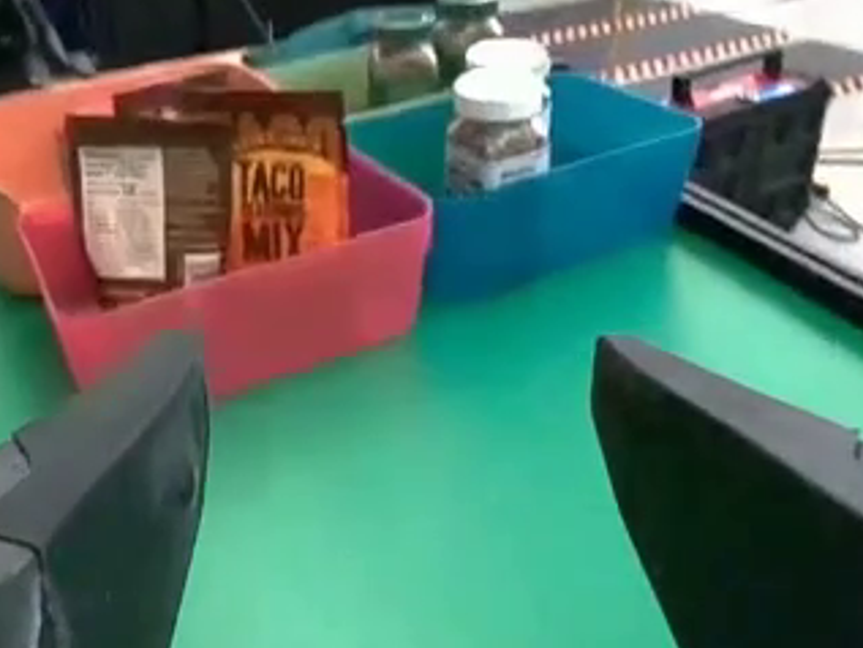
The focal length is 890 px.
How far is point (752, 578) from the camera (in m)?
0.073
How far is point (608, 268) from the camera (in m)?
0.493
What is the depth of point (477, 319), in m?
0.457
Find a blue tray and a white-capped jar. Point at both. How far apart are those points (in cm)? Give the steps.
Blue tray: at (521, 232), depth ≈ 46.2 cm
White-capped jar: at (496, 132), depth ≈ 44.2 cm
Gap across the image ≈ 5.3 cm
Depth gap = 46.2 - 44.2 = 2.0 cm
Total distance = sqrt(gap across the image^2 + depth gap^2) = sqrt(5.3^2 + 2.0^2) = 5.7 cm
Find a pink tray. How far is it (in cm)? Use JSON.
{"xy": [292, 314], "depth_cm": 40.4}
